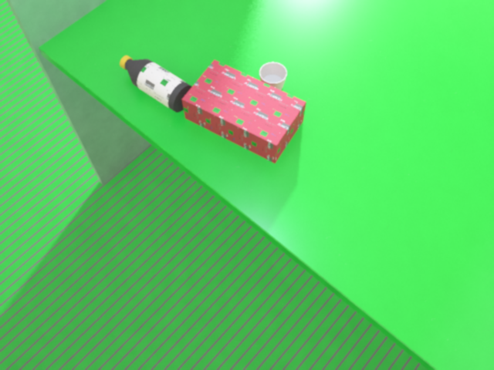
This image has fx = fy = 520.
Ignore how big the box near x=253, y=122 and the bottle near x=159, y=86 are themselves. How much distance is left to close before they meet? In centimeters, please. Roughly 1.3 centimeters.
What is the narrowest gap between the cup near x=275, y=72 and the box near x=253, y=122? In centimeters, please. Roughly 2.4 centimeters.
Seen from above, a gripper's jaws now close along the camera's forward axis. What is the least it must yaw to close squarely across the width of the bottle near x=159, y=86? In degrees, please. Roughly 37°.
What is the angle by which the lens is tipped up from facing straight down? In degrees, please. Roughly 29°.
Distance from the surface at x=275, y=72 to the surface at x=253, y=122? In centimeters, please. Roughly 19.7 centimeters.
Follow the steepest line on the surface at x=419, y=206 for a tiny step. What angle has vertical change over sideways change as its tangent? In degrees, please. Roughly 0°.
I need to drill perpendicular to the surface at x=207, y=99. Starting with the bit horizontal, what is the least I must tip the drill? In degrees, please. Roughly 90°.
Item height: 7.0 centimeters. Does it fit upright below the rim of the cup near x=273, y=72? No.
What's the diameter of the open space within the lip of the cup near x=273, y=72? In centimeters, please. Roughly 5.9 centimeters.
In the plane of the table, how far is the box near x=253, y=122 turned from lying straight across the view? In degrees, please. Roughly 31°.
